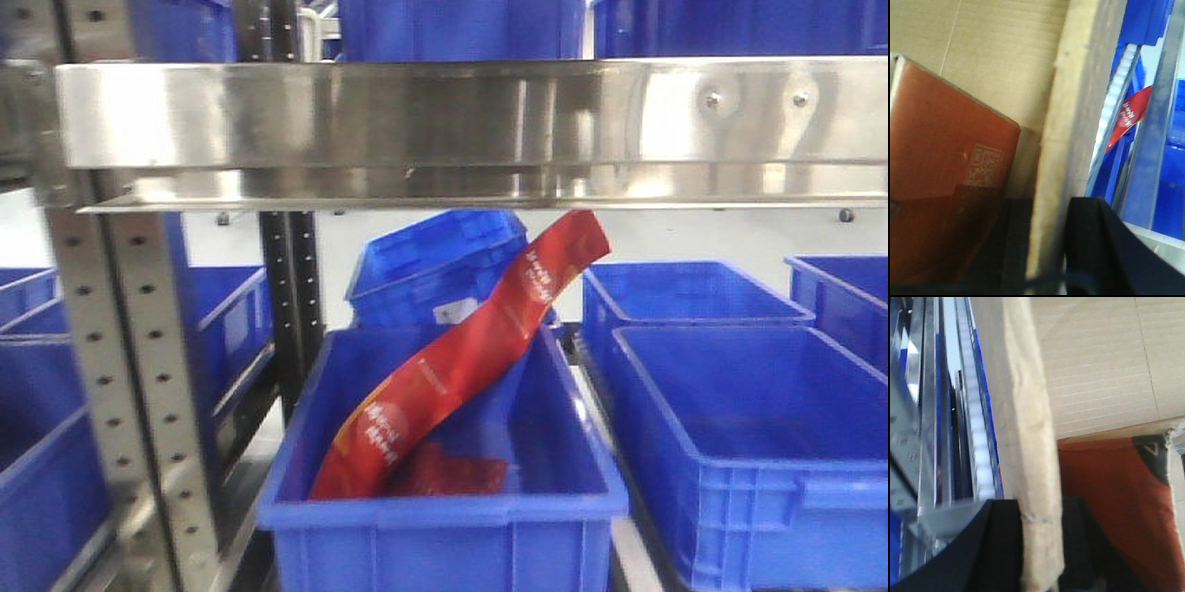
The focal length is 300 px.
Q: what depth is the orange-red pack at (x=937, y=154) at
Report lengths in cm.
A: 13.9
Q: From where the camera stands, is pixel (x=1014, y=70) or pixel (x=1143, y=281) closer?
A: pixel (x=1143, y=281)
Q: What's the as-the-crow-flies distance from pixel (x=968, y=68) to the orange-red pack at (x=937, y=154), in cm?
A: 16.8
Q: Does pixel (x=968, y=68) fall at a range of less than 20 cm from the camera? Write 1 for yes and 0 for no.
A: 0
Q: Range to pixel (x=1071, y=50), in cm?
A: 7.2
